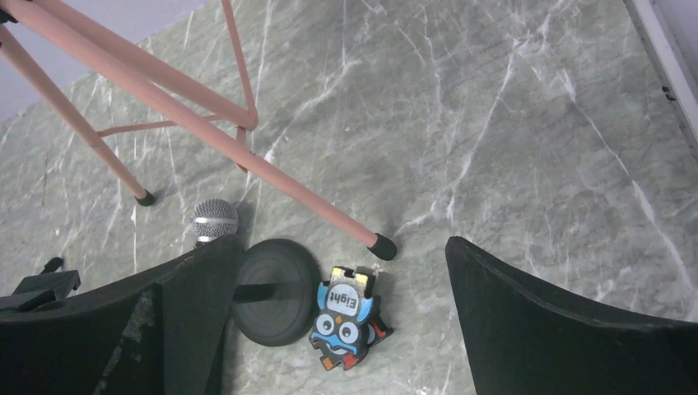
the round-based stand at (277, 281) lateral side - left
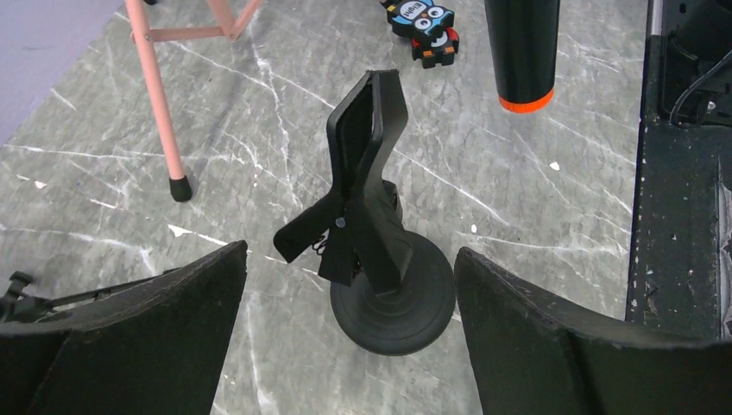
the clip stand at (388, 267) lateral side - right
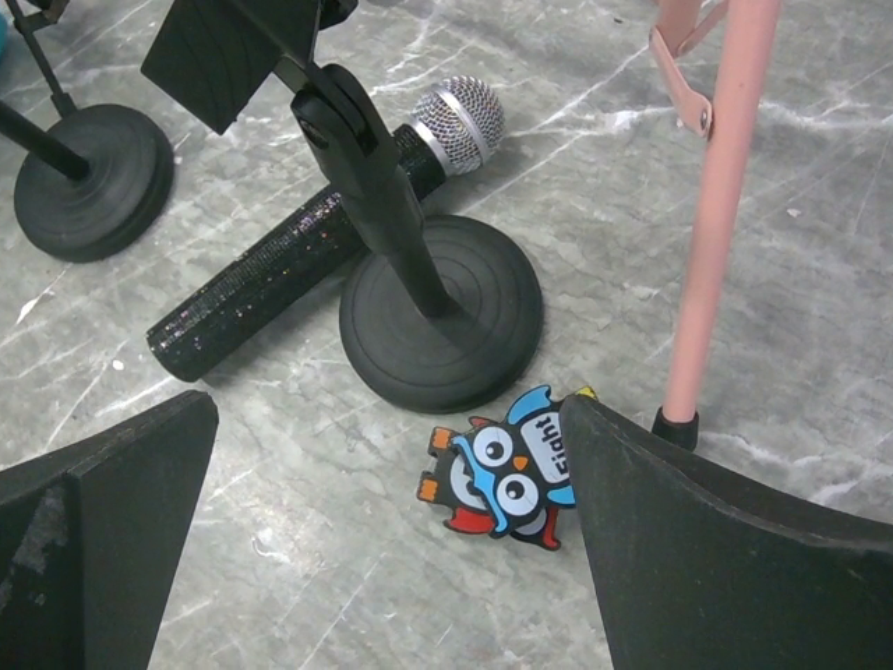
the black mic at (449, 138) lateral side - right
